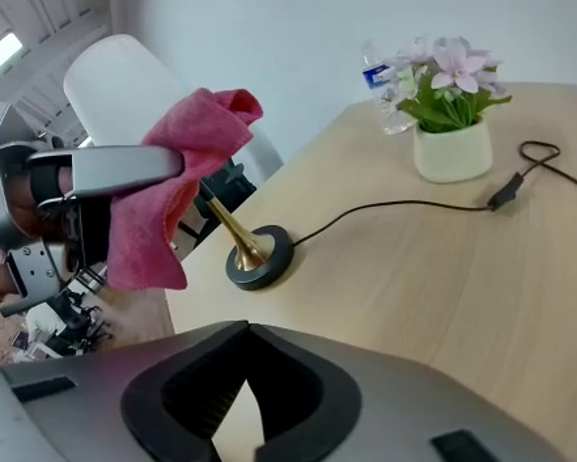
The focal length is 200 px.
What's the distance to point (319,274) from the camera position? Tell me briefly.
The camera sees point (319,274) at a depth of 28.0 cm.

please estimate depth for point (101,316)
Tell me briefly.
The camera sees point (101,316) at a depth of 214.6 cm.

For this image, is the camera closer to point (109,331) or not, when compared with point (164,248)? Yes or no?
no

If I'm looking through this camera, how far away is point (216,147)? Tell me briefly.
Looking through the camera, point (216,147) is about 12.6 cm away.

